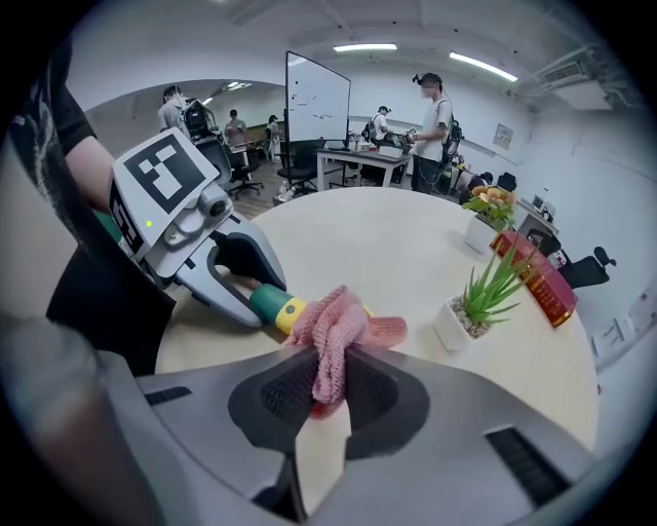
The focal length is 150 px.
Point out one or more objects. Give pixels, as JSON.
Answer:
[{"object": "whiteboard", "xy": [317, 98]}]

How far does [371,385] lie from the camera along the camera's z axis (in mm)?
68

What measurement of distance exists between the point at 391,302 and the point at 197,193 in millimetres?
247

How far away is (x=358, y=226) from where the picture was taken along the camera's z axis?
0.330 meters

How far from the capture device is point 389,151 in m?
1.306

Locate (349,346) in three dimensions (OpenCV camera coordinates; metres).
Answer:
(0.012, 0.053, 0.096)

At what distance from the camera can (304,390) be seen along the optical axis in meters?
0.077

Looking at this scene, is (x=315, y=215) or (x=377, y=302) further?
(x=315, y=215)

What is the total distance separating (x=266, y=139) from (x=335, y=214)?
5.699 metres

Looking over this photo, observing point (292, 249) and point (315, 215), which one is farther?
point (315, 215)

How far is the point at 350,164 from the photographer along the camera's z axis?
8.333 ft

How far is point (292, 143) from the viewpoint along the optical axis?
1.357 m

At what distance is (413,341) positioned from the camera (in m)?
0.156

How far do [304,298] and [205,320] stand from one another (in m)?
0.136

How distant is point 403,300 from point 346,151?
1650 mm

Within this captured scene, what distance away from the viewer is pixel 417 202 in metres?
0.467

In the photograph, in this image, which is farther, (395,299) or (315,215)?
(315,215)

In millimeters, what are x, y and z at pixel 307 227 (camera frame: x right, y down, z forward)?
(-50, -83, 323)
